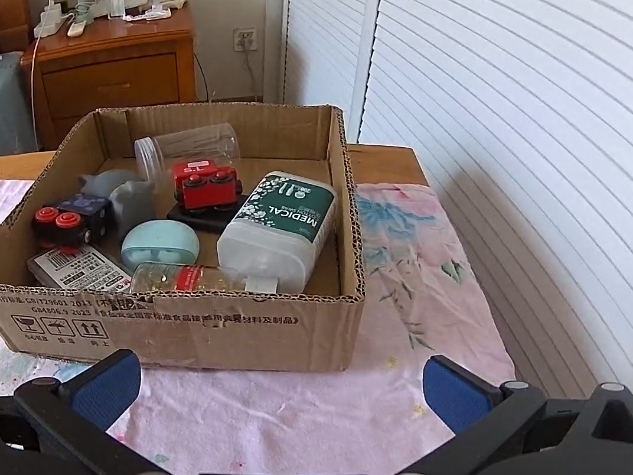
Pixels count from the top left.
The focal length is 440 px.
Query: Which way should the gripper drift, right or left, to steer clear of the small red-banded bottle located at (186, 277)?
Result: right
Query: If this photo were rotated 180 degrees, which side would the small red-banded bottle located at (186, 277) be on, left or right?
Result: right
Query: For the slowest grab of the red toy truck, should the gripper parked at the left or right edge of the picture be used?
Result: right
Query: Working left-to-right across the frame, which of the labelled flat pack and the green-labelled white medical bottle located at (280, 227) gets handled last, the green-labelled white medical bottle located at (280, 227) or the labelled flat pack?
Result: the green-labelled white medical bottle
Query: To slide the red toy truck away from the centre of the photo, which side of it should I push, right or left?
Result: right
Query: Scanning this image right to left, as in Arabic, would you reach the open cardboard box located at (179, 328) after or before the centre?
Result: after
